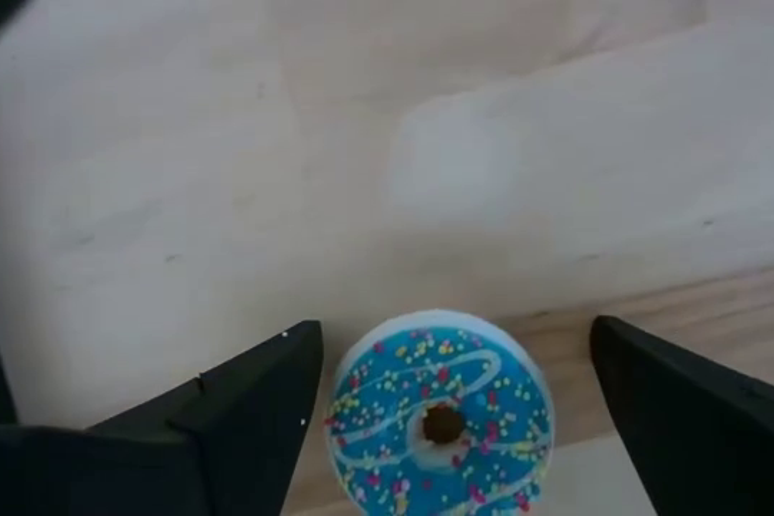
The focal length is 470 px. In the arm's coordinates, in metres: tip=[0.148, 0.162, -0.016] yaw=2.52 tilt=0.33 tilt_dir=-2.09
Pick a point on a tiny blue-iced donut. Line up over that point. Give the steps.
Tiny blue-iced donut: pixel (437, 422)
Where the gripper would land: (462, 344)
Gap right in the image ≈ -0.006 m
Gap up in the image ≈ -0.009 m
Image right, in the arm's axes = (cos(yaw), sin(yaw)) = (cos(2.52), sin(2.52)) = (-0.813, 0.582)
Image up, in the arm's axes = (-sin(yaw), cos(yaw)) = (-0.582, -0.813)
Move = gap right × image right + gap up × image up = -0.006 × (-0.813, 0.582) + (-0.009) × (-0.582, -0.813) = (0.010, 0.004) m
New position = tip + move = (0.148, 0.162) + (0.010, 0.004) = (0.158, 0.166) m
Distance to move = √(0.010² + 0.004²) = 0.011 m
Already lined up (within 0.02 m)? 0.011 < 0.02, so yes
